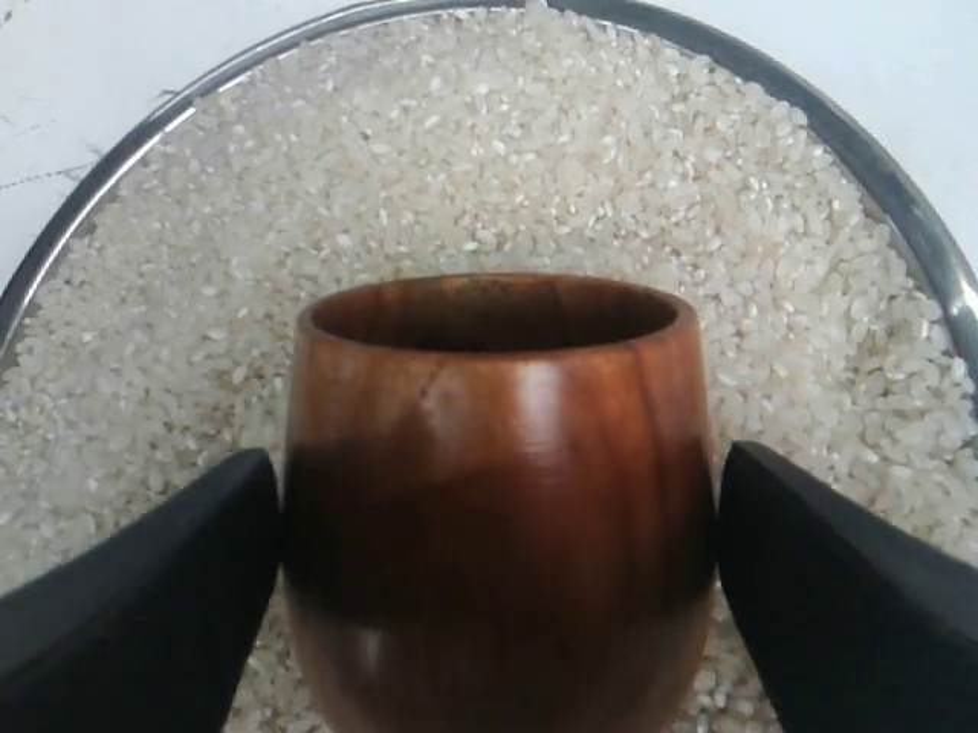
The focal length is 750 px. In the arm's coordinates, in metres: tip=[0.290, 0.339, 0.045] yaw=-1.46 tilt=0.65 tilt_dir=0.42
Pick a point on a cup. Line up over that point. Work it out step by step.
Cup: pixel (497, 460)
Spot straight below the gripper: (498, 547)
Offset right in the picture ≈ 0.006 m
Offset up in the picture ≈ 0.010 m
Picture right, in the arm's axes = (cos(yaw), sin(yaw)) = (cos(-1.46), sin(-1.46)) = (0.111, -0.994)
Picture up, in the arm's axes = (-sin(yaw), cos(yaw)) = (0.994, 0.111)
Move = offset right × picture right + offset up × picture up = 0.006 × (0.111, -0.994) + 0.010 × (0.994, 0.111) = (0.011, -0.005) m
New position = tip + move = (0.290, 0.339) + (0.011, -0.005) = (0.301, 0.334) m
Length of the move = √(0.011² + (-0.005)²) = 0.012 m
Lined up to begin with (within 0.02 m)? 0.012 < 0.02, so yes
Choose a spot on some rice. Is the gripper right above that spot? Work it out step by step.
Rice: pixel (505, 153)
Spot straight below the gripper: (498, 547)
Offset right in the picture ≈ -0.006 m
Offset up in the picture ≈ 0.086 m
Picture right, in the arm's axes = (cos(yaw), sin(yaw)) = (cos(-1.46), sin(-1.46)) = (0.111, -0.994)
Picture up, in the arm's axes = (-sin(yaw), cos(yaw)) = (0.994, 0.111)
Move = offset right × picture right + offset up × picture up = -0.006 × (0.111, -0.994) + 0.086 × (0.994, 0.111) = (0.085, 0.016) m
New position = tip + move = (0.290, 0.339) + (0.085, 0.016) = (0.375, 0.355) m
Length of the move = √(0.085² + 0.016²) = 0.086 m
Lined up (within 0.02 m)? 0.086 ≥ 0.02, so no
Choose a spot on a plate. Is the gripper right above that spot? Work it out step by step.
Plate: pixel (92, 184)
Spot straight below the gripper: (498, 547)
Offset right in the picture ≈ -0.119 m
Offset up in the picture ≈ 0.091 m
Picture right, in the arm's axes = (cos(yaw), sin(yaw)) = (cos(-1.46), sin(-1.46)) = (0.111, -0.994)
Picture up, in the arm's axes = (-sin(yaw), cos(yaw)) = (0.994, 0.111)
Move = offset right × picture right + offset up × picture up = -0.119 × (0.111, -0.994) + 0.091 × (0.994, 0.111) = (0.077, 0.128) m
New position = tip + move = (0.290, 0.339) + (0.077, 0.128) = (0.367, 0.467) m
Length of the move = √(0.077² + 0.128²) = 0.149 m
Lined up (within 0.02 m)? 0.149 ≥ 0.02, so no
